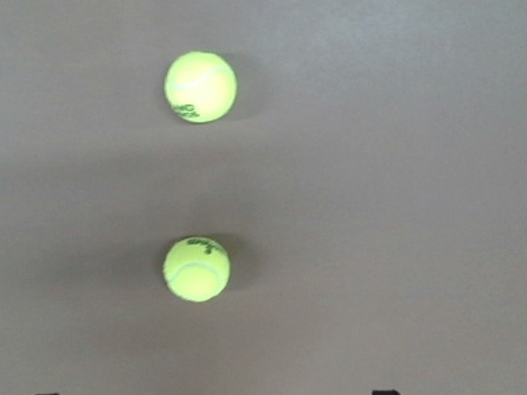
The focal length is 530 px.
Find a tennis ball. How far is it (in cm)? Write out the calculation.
Location: (201, 79)
Edge pixels: (165, 87), (237, 87)
Span in pixels = 237 - 165 = 72 px
Physical span ≈ 6.8 cm
Depth = focal length · physical span / span in pixels = 530 · 6.8 / 72 = 50.1 cm
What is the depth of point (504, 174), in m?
0.555
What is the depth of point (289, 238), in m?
0.581
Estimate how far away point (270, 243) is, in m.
0.583
